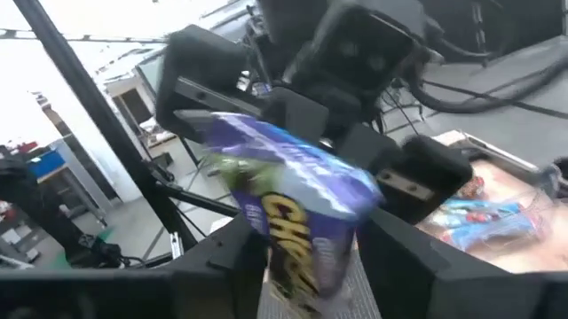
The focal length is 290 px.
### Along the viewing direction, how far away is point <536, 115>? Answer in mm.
2284 mm

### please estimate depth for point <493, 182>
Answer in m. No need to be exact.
0.57 m

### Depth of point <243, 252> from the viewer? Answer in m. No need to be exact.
0.07 m

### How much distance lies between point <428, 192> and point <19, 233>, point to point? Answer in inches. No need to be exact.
192 in

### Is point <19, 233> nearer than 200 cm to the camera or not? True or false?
false

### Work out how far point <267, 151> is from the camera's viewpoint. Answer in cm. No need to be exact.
7 cm

